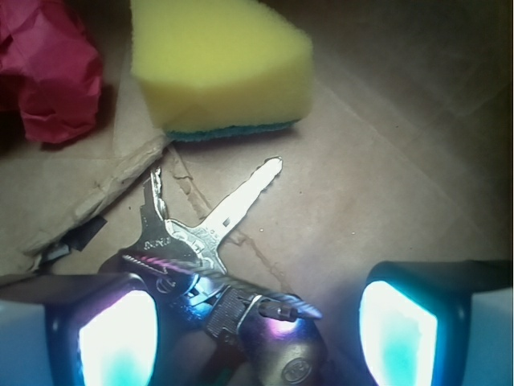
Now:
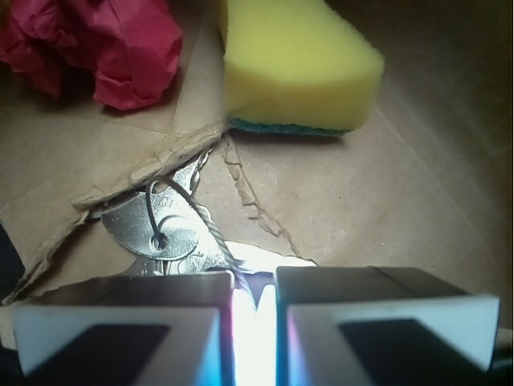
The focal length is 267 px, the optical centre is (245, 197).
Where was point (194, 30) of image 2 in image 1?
[122, 43]
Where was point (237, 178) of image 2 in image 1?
[188, 192]
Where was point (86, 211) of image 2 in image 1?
[39, 256]
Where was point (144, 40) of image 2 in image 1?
[54, 71]
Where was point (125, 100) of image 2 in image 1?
[58, 133]
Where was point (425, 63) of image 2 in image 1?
[370, 30]
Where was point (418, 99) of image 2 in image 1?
[370, 70]
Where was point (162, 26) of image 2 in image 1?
[72, 50]
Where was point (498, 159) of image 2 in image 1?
[467, 120]
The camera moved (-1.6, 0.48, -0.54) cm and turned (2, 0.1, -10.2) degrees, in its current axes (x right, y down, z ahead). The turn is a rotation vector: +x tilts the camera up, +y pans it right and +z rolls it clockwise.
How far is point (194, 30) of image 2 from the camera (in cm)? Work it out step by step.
Match in image 1: (122, 43)
Lens distortion: too large to triangulate
Depth by eye ~ 10.5 cm
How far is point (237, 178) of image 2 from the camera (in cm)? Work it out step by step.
Match in image 1: (188, 192)
Lens distortion: small
Corrected for the turn = (188, 192) rotated by (-2, -0.1, 10.2) degrees = (189, 191)
Parallax in x = 189 - 237 = -48 px
Pixels from centre = 189 - 245 = -56 px
Depth = (focal length * move right - pixels from centre * move ahead) / parallax = (267 * (-1.6) - (-56) * (-0.54)) / (-48) = (-427.2 - 30.24) / (-48) = -457.44 / (-48) = 9.5 cm
